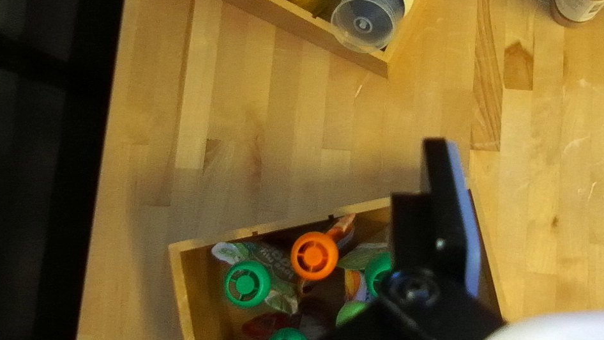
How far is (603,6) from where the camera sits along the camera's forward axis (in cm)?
56.1

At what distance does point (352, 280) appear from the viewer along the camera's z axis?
487 mm

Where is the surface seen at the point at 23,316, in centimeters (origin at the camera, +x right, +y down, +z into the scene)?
(-32.4, 17.0, 84.4)

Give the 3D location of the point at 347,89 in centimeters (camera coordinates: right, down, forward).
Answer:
(4.5, -7.8, 64.4)

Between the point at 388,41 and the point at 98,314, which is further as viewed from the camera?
the point at 98,314

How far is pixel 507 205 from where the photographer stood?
61.2cm

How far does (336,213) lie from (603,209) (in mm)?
252

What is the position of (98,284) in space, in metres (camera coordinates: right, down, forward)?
(-0.190, 0.106, 0.665)

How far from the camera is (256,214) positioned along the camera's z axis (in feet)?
2.123

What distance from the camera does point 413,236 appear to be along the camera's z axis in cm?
12.5

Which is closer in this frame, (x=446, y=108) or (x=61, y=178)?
(x=446, y=108)

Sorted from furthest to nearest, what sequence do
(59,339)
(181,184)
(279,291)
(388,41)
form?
(59,339)
(181,184)
(388,41)
(279,291)

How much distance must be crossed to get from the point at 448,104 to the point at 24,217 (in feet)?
1.686

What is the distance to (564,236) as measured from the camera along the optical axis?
602 millimetres

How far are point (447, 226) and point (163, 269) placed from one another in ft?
1.868

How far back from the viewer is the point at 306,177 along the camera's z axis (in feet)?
2.110

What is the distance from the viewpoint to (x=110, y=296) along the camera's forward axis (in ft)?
2.172

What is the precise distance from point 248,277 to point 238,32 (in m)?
0.283

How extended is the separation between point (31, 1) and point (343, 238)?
1.706ft

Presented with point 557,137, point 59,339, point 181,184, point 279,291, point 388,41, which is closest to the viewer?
point 279,291

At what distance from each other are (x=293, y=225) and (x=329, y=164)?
0.111 m

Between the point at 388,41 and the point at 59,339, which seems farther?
the point at 59,339

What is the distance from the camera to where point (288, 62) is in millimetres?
655
